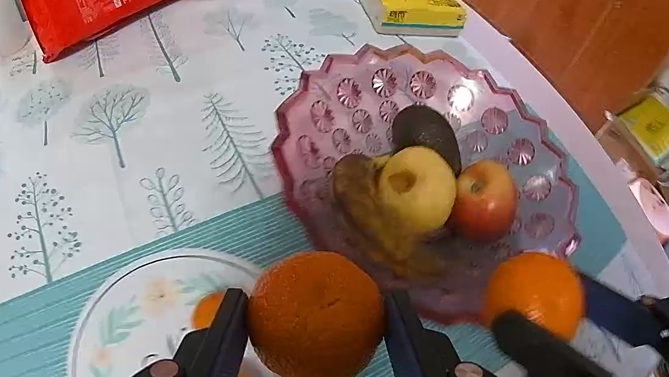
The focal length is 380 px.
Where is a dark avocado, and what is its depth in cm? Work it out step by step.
Location: (420, 125)
Edge pixels: (393, 120), (458, 148)
Size in pixels = √((458 − 393)² + (148 − 120)²) = 71 px
Real size ≈ 6.4 cm
Depth = focal length × real size / size in pixels = 380 × 6.4 / 71 = 34.3 cm
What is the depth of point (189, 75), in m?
0.402
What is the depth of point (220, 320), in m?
0.100
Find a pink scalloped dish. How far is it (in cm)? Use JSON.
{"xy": [344, 105], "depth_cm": 34.4}
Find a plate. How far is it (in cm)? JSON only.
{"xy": [134, 321], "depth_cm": 26.3}
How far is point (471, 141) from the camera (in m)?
0.361
